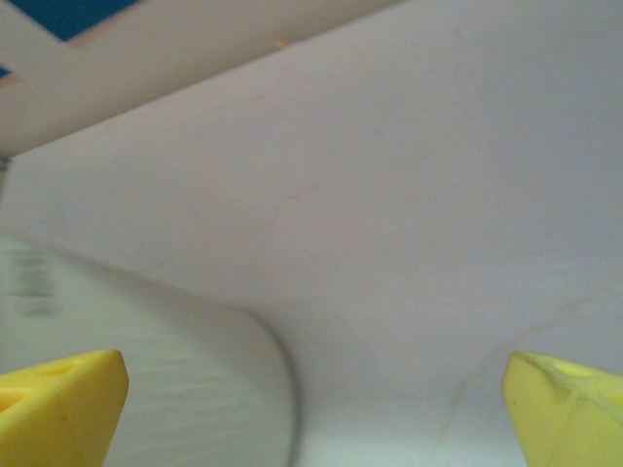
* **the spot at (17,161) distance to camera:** 77 centimeters
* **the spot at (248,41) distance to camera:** 54 centimeters
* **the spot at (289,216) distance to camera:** 44 centimeters
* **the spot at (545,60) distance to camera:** 36 centimeters
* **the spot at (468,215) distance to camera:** 35 centimeters
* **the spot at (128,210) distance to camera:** 57 centimeters
